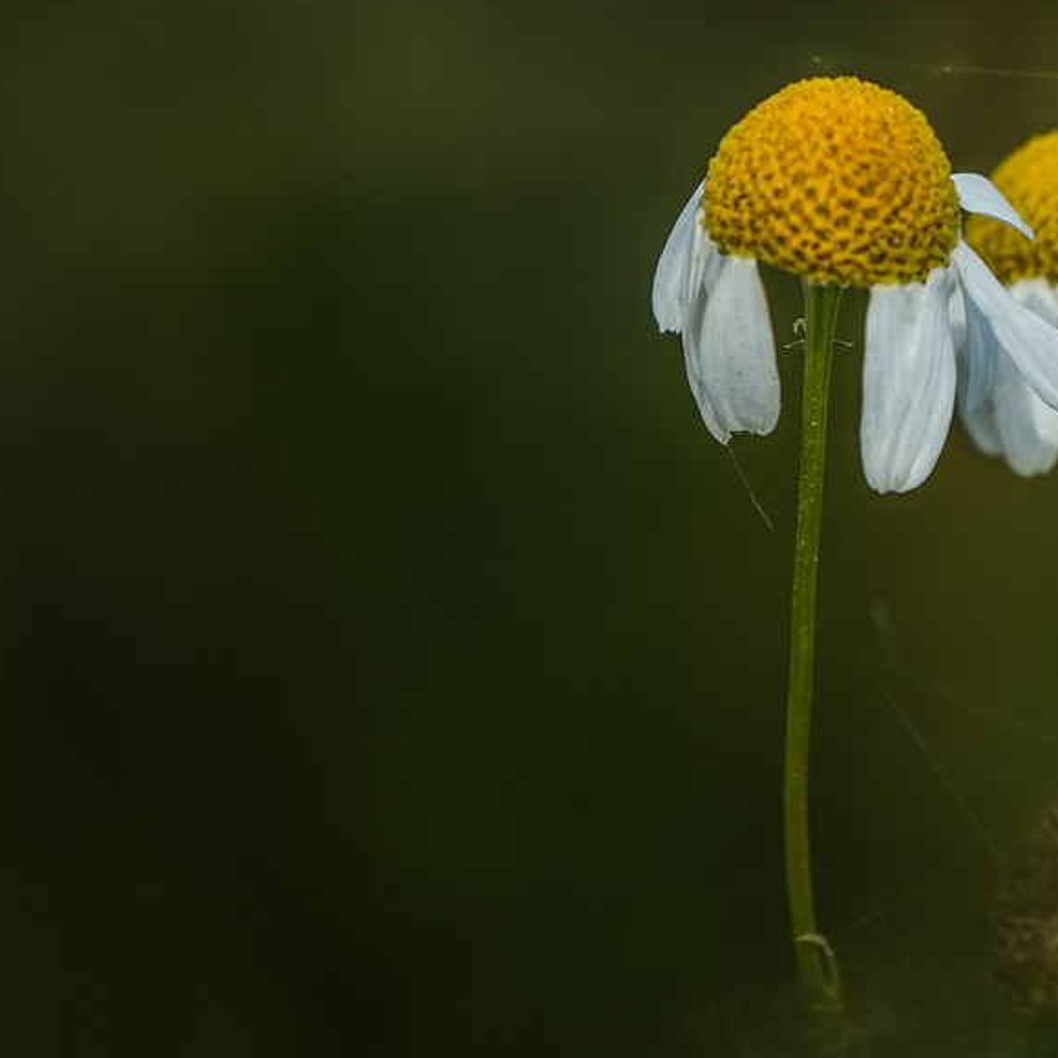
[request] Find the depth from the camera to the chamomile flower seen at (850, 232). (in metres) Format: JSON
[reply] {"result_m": 0.065}
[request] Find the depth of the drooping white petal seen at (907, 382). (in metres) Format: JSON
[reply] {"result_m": 0.065}
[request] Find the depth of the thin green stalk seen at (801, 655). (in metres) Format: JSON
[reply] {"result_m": 0.060}
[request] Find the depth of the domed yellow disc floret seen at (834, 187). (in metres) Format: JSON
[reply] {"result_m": 0.065}
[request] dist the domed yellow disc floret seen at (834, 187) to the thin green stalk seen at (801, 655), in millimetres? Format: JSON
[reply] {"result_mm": 15}
